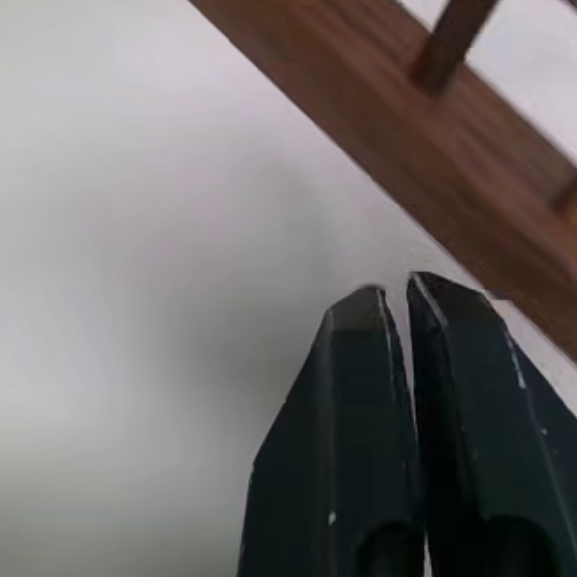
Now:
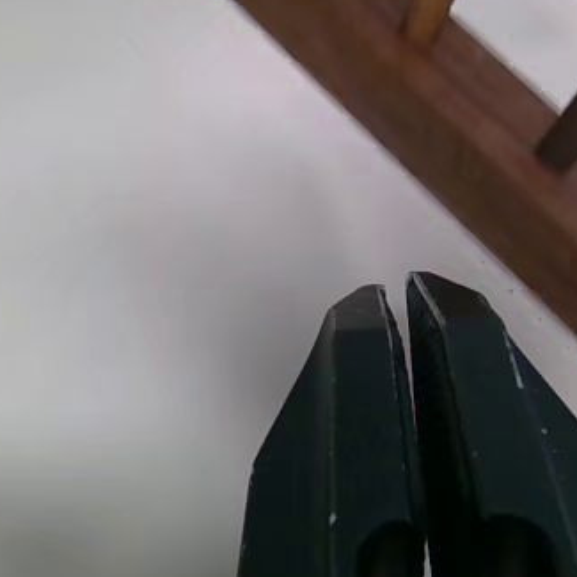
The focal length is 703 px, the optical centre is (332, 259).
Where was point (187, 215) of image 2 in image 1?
[63, 139]
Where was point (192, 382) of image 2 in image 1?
[63, 301]
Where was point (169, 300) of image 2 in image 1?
[41, 222]
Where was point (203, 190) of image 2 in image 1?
[81, 115]
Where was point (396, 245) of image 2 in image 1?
[280, 171]
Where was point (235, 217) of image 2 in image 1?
[114, 142]
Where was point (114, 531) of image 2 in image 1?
out of view
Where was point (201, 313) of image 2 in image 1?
[74, 234]
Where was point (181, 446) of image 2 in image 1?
[49, 362]
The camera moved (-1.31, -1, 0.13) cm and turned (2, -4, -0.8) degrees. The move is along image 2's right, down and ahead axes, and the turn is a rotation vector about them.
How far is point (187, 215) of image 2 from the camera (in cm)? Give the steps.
In image 1: (63, 139)
Lens distortion: small
Corrected for the turn = (63, 139) rotated by (-2, 4, 0.8) degrees = (121, 163)
Parallax in x = 121 - 187 = -66 px
Pixels from centre = 121 - 332 = -211 px
Depth = (focal length * move right - pixels from centre * move ahead) / parallax = (703 * (-1.31) - (-211) * 0.13) / (-66) = (-920.93 - (-27.43)) / (-66) = -893.5 / (-66) = 13.5 cm
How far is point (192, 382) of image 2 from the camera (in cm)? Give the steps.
In image 1: (63, 301)
Lens distortion: small
Corrected for the turn = (63, 301) rotated by (-2, 4, 0.8) degrees = (117, 321)
Parallax in x = 117 - 192 = -75 px
Pixels from centre = 117 - 332 = -215 px
Depth = (focal length * move right - pixels from centre * move ahead) / parallax = (703 * (-1.31) - (-215) * 0.13) / (-75) = (-920.93 - (-27.95)) / (-75) = -892.98 / (-75) = 11.9 cm
